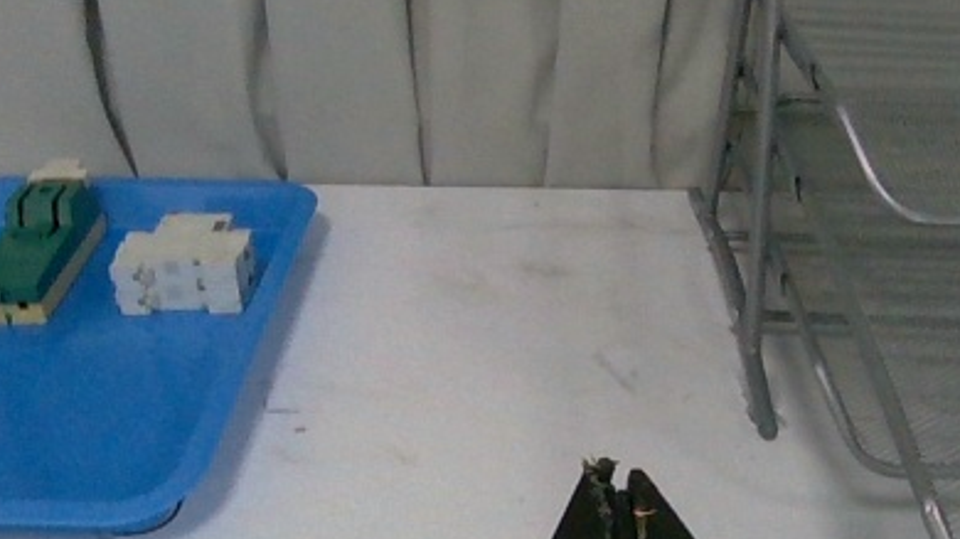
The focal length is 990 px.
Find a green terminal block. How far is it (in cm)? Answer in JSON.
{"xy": [55, 222], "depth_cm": 60.8}
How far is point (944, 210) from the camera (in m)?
0.370
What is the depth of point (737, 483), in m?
0.475
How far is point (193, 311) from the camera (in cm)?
58.5
